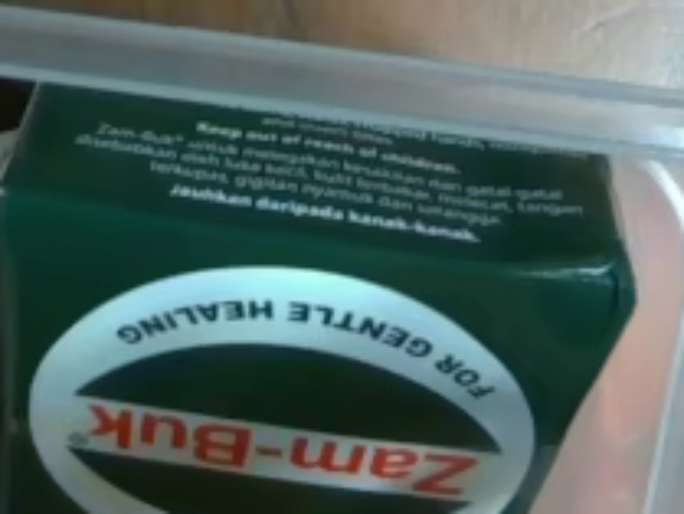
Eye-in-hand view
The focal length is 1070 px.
Give me the depth of the surface at (x=613, y=407).
[1] 43.5 centimeters
[2] 14.1 centimeters
[3] 29.8 centimeters
[4] 20.5 centimeters
4
Which of the surface at (x=594, y=476) and the surface at (x=391, y=283) is at the greater distance from the camera?
[1] the surface at (x=391, y=283)
[2] the surface at (x=594, y=476)
2
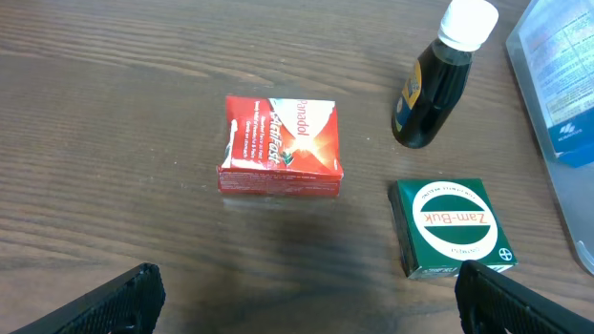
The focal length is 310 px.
Give me the depth of the surface at (x=264, y=168).
[1] 20.5 centimeters
[2] 47.3 centimeters
[3] 71.8 centimeters
[4] 31.2 centimeters
1
Which of the surface at (x=438, y=267) and the surface at (x=243, y=232) is at the greater distance from the camera?
[1] the surface at (x=243, y=232)
[2] the surface at (x=438, y=267)
1
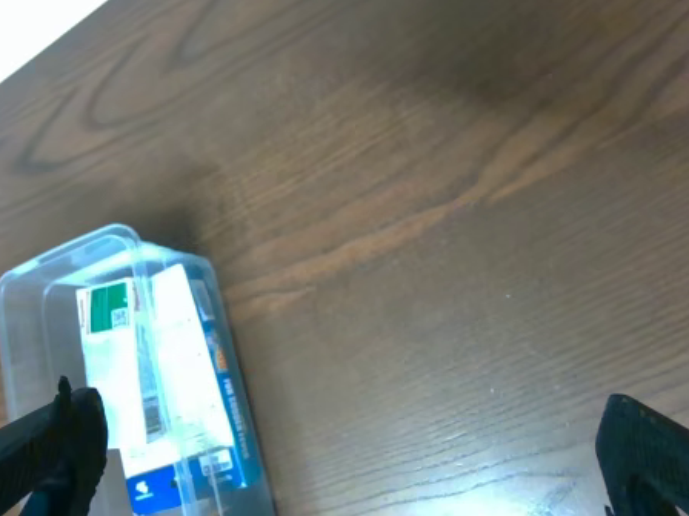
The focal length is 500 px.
Give me the depth of the surface at (x=620, y=91).
[1] 45.4 centimeters
[2] 31.5 centimeters
2
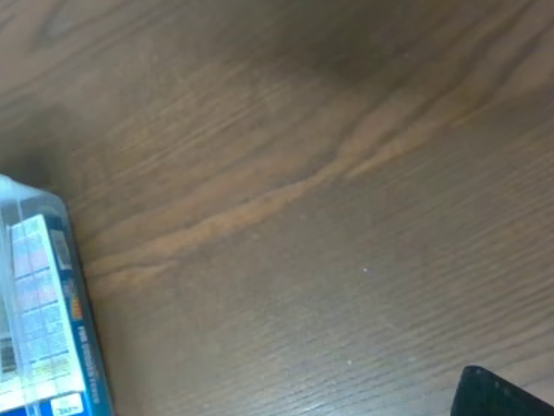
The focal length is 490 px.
Give me the depth of the surface at (x=325, y=30).
[1] 36.8 centimeters
[2] 55.1 centimeters
1
